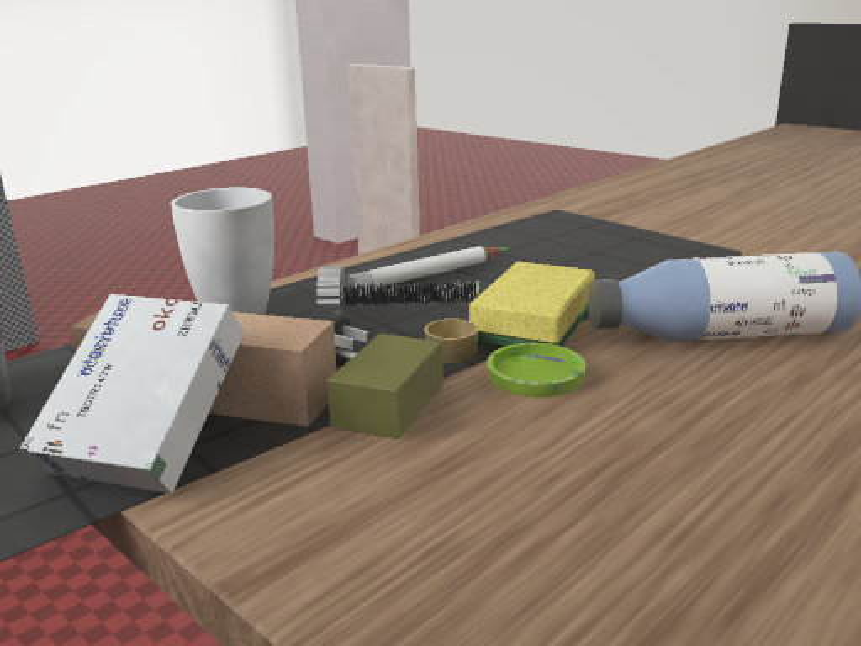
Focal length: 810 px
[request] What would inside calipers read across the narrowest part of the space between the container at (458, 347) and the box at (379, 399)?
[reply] ~1.1 inches
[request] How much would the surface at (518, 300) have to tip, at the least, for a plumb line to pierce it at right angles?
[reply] ~1 degree
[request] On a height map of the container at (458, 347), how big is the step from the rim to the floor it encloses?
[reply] ~0.5 inches
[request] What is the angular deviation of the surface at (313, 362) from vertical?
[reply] ~0 degrees
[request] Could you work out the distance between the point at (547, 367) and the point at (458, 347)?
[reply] ~2.1 inches
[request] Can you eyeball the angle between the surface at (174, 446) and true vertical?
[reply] ~0 degrees
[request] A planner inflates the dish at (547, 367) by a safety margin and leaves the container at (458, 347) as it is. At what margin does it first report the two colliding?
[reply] ~0.5 inches
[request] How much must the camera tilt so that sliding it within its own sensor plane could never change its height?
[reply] ~68 degrees
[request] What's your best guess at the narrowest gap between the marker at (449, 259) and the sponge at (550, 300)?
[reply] ~2.7 inches
